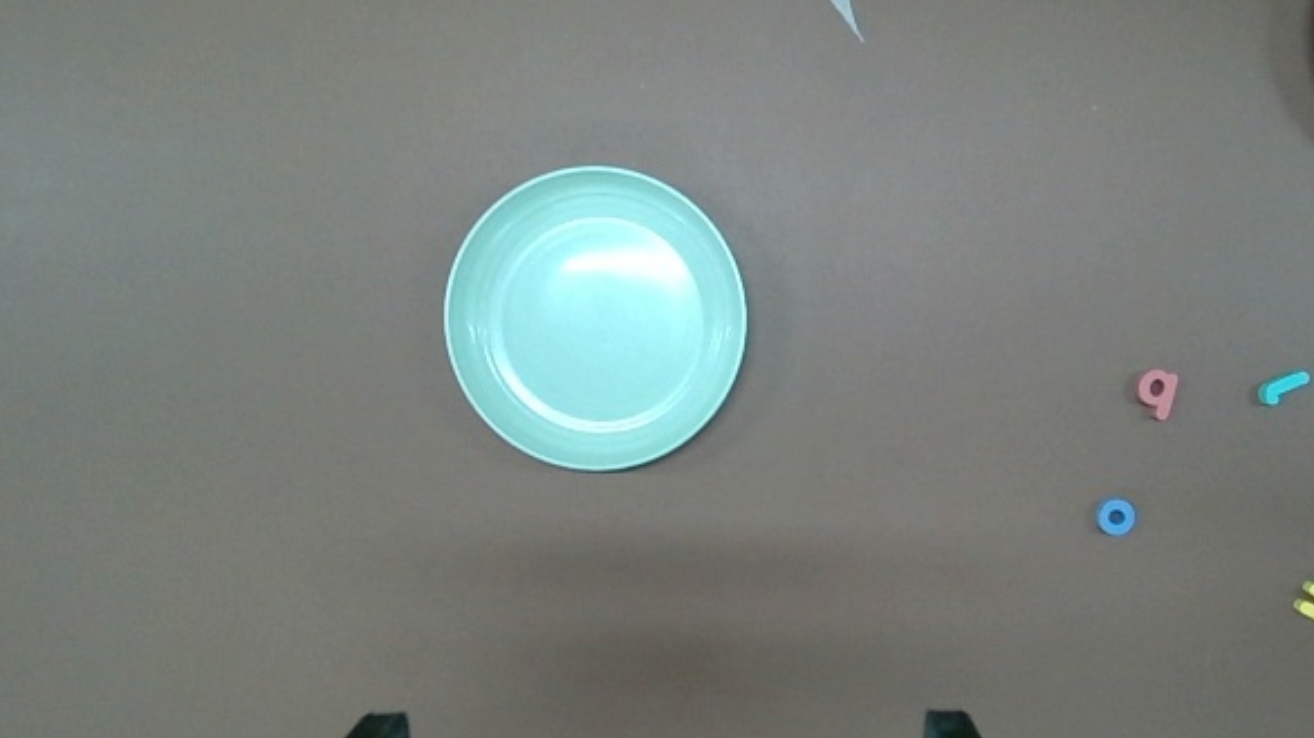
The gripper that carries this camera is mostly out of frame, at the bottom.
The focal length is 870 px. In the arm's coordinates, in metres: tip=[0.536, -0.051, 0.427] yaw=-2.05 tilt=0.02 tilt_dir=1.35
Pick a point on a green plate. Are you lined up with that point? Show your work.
Green plate: at (595, 308)
Where the gripper would land: (721, 434)
Error right in the picture: about -0.084 m
Error up in the picture: about 0.087 m
Picture right, in the arm's axes = (cos(yaw), sin(yaw)) = (cos(-2.05), sin(-2.05)) = (-0.461, -0.887)
Picture up, in the arm's axes = (-sin(yaw), cos(yaw)) = (0.887, -0.461)
Move = error right * picture right + error up * picture up = -0.084 * (-0.461, -0.887) + 0.087 * (0.887, -0.461) = (0.116, 0.034) m
Goal = tip + move = (0.536, -0.051) + (0.116, 0.034) = (0.652, -0.017) m
Length of the move = sqrt(0.116^2 + 0.034^2) = 0.121 m
Lined up (within 0.02 m)? 0.121 >= 0.02, so no
